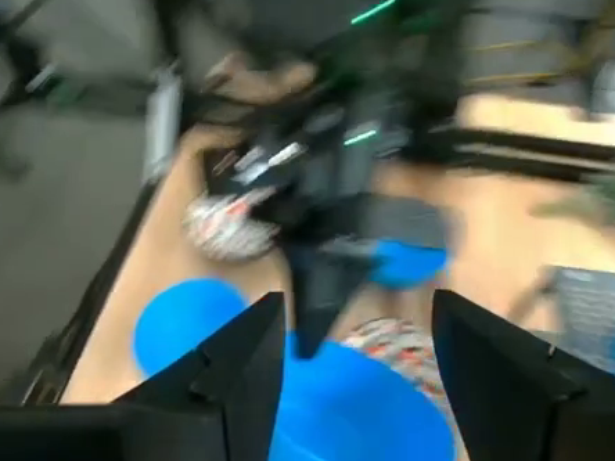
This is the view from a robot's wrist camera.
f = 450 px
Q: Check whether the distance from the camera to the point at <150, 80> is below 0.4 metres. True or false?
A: false
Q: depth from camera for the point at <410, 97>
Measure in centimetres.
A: 59.5
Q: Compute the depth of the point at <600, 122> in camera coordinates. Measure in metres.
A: 0.736
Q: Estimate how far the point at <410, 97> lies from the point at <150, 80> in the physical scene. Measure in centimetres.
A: 42.8
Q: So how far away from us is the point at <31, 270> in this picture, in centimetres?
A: 124.3
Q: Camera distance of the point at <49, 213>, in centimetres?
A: 136.6
